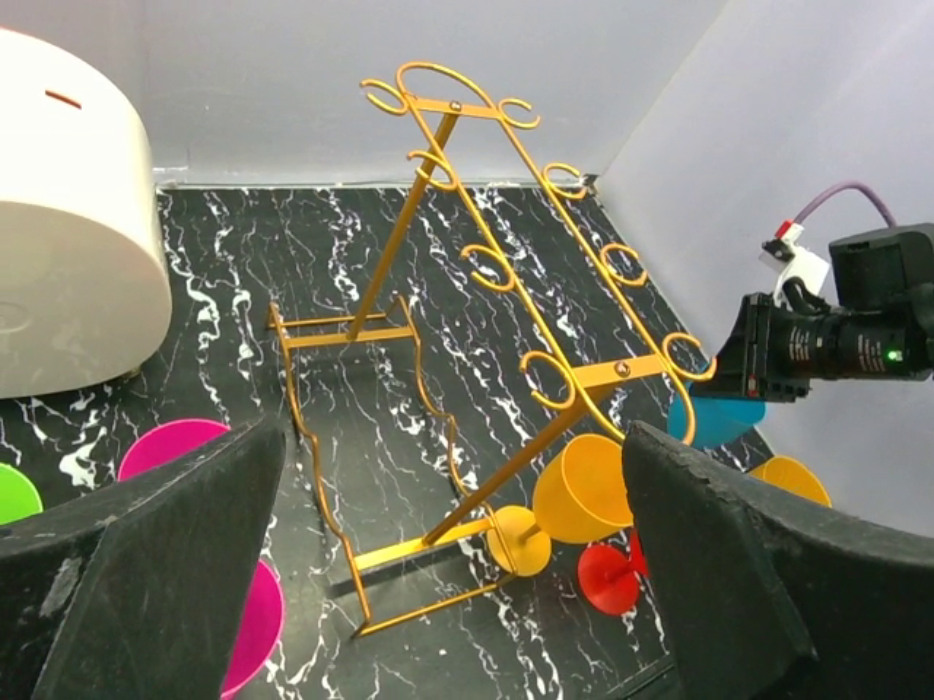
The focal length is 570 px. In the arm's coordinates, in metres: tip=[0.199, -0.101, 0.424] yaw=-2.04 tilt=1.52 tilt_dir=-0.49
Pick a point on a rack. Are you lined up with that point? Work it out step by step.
Rack: pixel (588, 385)
Spot straight below the gripper: (254, 663)
Error right in the image ≈ 0.107 m
Error up in the image ≈ 0.089 m
Image right, in the arm's axes = (cos(yaw), sin(yaw)) = (cos(-2.04), sin(-2.04)) = (-0.452, -0.892)
Image up, in the arm's axes = (-sin(yaw), cos(yaw)) = (0.892, -0.452)
Move = error right × image right + error up × image up = 0.107 × (-0.452, -0.892) + 0.089 × (0.892, -0.452) = (0.031, -0.136) m
New position = tip + move = (0.199, -0.101) + (0.031, -0.136) = (0.230, -0.237) m
Distance to move = √(0.031² + (-0.136)²) = 0.139 m
Lined up (within 0.02 m)? 0.139 ≥ 0.02, so no
